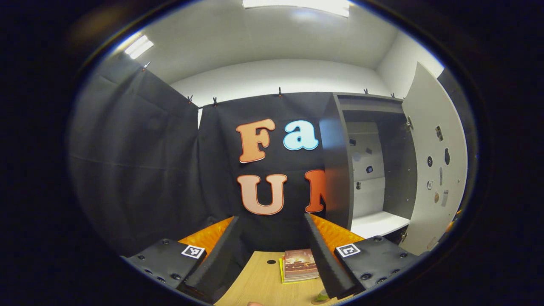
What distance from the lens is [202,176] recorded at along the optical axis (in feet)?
2.72

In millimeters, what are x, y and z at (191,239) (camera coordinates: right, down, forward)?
(-69, 84, 80)

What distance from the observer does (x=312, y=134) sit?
87.7 centimetres

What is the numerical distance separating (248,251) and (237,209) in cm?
41.4

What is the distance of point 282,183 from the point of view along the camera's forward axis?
81.2 centimetres

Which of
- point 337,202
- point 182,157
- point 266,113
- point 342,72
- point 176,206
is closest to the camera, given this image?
point 337,202

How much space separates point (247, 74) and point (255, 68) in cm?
16.7

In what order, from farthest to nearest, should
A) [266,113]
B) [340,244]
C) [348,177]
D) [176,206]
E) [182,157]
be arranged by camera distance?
[266,113] > [182,157] > [176,206] > [348,177] > [340,244]

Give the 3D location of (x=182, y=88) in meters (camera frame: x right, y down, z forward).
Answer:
(-1.371, -1.165, 1.543)

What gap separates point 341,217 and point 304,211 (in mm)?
383

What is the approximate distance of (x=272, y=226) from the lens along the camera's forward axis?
0.77 meters

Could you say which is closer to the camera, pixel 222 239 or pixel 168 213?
pixel 222 239

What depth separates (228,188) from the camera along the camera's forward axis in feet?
2.87

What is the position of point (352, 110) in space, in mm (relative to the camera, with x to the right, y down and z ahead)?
(308, -191, 425)

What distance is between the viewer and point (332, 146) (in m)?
0.53

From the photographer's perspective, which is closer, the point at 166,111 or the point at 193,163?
the point at 166,111

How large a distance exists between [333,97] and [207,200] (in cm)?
96.0

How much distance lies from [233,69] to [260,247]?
2.28m

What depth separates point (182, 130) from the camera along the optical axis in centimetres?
75.0

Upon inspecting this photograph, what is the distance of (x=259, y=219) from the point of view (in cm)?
79.4

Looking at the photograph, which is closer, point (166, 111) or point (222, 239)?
point (222, 239)

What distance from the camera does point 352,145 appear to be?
653 mm

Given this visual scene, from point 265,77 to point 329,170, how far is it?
1.46 metres
